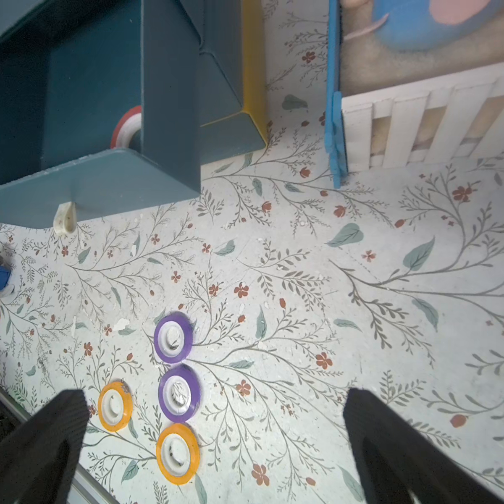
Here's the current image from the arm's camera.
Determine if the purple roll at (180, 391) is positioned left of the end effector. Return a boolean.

true

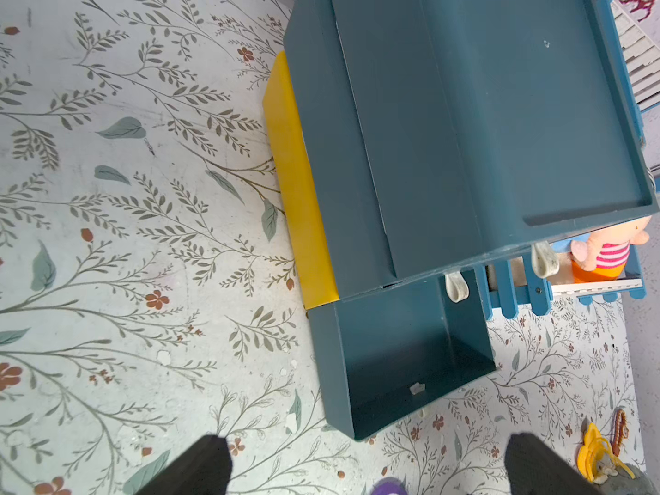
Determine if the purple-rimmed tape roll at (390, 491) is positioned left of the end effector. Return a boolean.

false

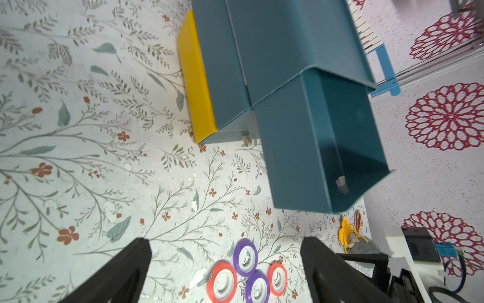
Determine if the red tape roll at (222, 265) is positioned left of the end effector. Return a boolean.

true

